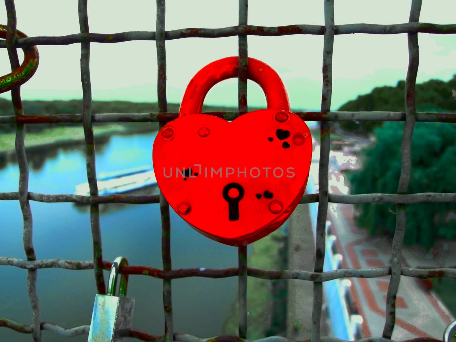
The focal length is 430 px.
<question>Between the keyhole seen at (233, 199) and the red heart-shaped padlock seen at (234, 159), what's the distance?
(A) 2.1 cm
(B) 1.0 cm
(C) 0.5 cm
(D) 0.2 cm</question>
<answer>A</answer>
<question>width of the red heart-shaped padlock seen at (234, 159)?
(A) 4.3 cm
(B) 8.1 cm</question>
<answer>B</answer>
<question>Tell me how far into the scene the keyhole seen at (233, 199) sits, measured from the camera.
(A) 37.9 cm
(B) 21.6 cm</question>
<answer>B</answer>
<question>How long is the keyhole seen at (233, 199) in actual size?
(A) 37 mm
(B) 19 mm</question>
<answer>B</answer>
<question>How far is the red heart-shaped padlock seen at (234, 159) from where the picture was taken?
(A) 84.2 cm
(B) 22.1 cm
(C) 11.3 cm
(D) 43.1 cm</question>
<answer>B</answer>
